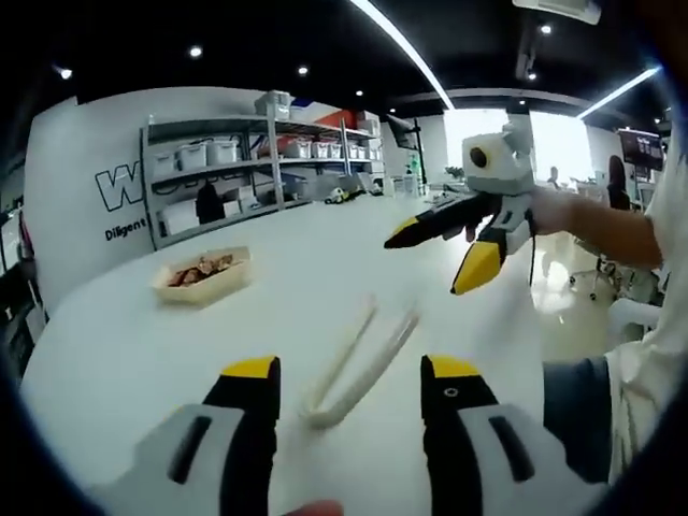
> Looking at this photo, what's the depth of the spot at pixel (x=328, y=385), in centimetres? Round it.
~14 cm
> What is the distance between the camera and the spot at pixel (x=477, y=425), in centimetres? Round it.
~5 cm
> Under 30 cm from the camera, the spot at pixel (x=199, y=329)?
yes
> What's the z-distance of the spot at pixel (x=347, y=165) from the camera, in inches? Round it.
~136 in
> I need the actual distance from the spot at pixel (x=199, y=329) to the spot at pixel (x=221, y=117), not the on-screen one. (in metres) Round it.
~2.39 m
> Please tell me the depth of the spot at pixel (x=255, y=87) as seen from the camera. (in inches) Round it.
~95 in
